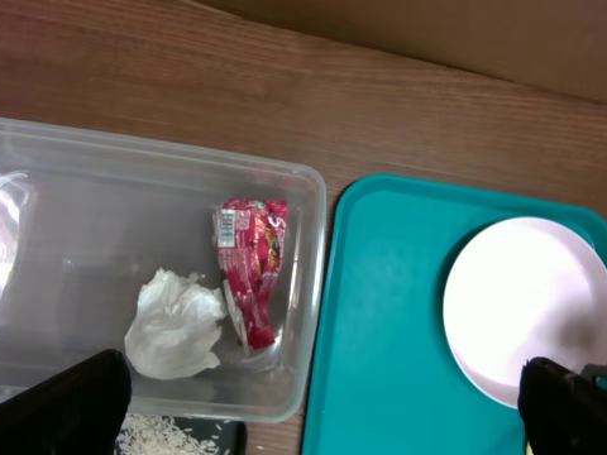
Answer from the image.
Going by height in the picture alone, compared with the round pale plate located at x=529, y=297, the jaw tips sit lower.
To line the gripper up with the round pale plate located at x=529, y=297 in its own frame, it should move 21 cm right and 18 cm down.
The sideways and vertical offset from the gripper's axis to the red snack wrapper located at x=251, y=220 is 7 cm left and 9 cm down.
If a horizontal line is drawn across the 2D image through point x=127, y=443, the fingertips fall above it.
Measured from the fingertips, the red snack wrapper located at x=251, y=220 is 29 cm away.
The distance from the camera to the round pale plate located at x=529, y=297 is 43 cm.
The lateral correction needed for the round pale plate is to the right.
